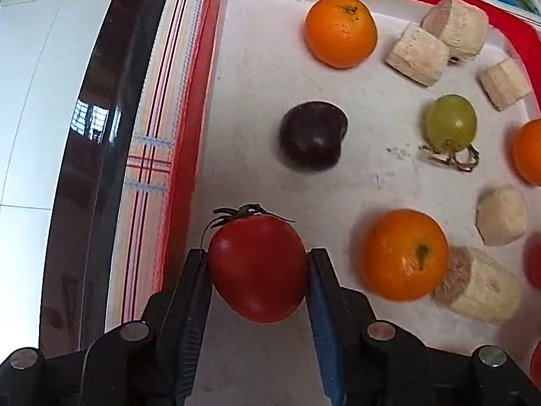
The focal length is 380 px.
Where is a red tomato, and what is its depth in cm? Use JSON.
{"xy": [256, 253], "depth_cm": 10.7}
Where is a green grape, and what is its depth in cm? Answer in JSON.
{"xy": [449, 121], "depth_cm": 15.3}
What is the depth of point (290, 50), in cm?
18.1
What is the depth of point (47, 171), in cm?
92.4
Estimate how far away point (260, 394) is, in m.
0.12
